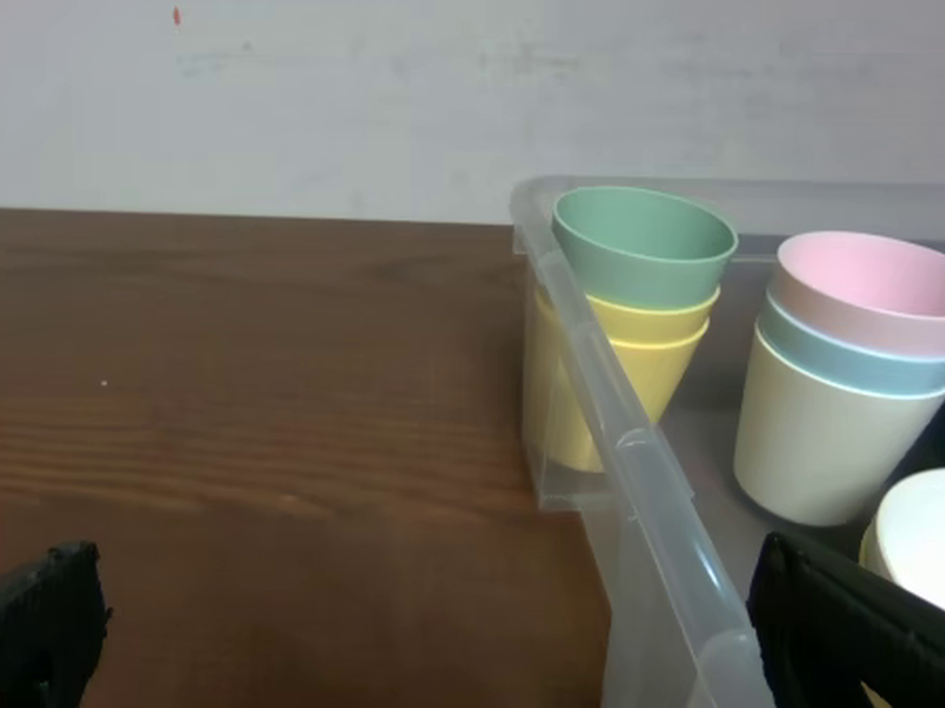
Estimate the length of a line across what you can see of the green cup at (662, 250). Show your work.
True span ≈ 6.5 cm
Edges: (555, 236), (727, 260)
Span in the image = √((727 - 555)² + (260 - 236)²) = 174 px
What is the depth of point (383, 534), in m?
0.310
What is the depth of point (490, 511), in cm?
32.3
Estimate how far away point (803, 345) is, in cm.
26.1
